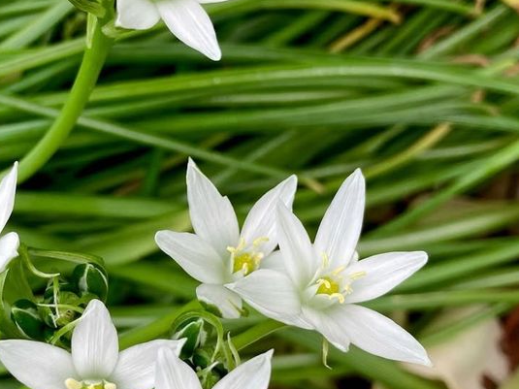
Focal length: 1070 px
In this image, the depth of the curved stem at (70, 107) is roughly 8.5 inches.
